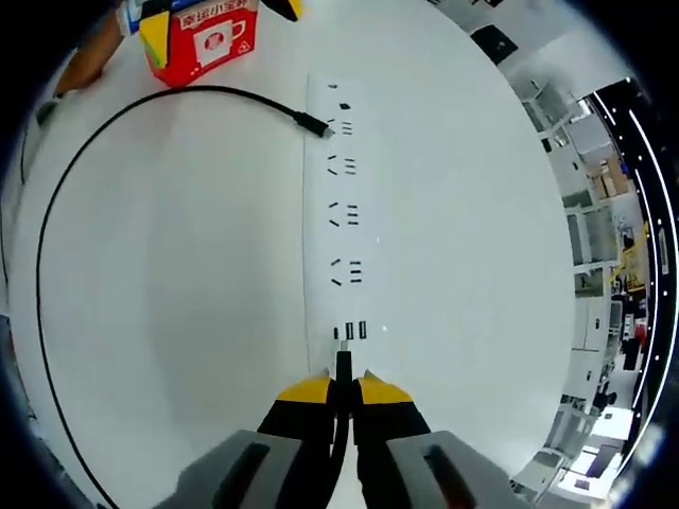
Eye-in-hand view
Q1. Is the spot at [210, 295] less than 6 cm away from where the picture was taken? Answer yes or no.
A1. No.

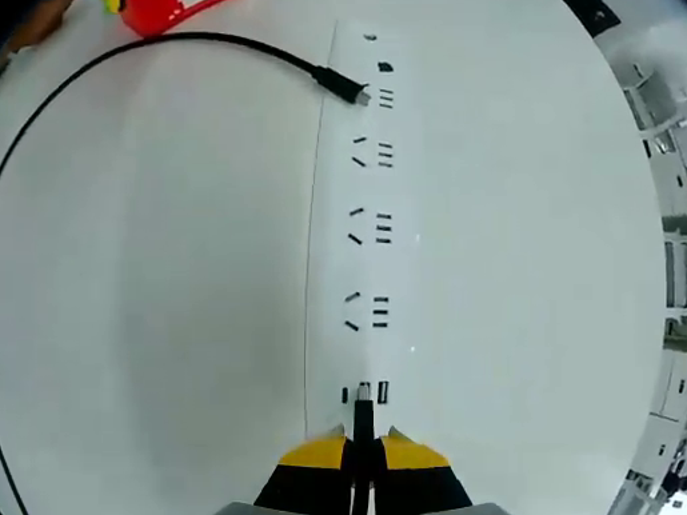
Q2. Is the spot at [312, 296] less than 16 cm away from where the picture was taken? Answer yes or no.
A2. Yes.

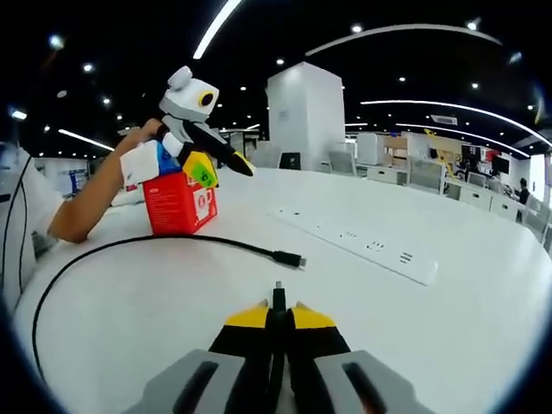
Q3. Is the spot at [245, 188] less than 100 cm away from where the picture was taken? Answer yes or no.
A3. Yes.

